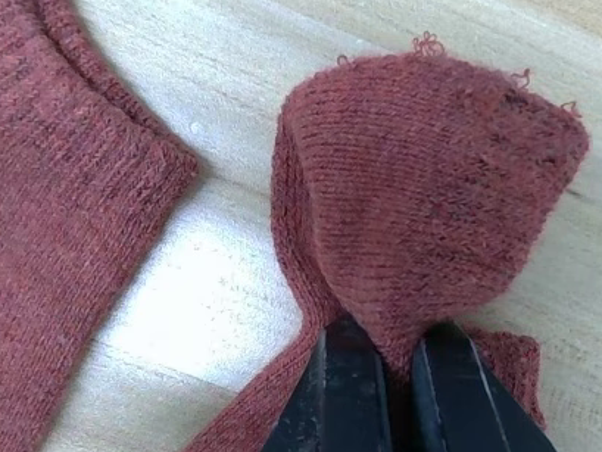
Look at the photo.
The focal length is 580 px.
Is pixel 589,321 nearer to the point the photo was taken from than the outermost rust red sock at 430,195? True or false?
false
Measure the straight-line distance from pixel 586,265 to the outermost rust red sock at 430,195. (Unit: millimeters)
52 mm
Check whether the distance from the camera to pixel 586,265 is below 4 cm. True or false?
false
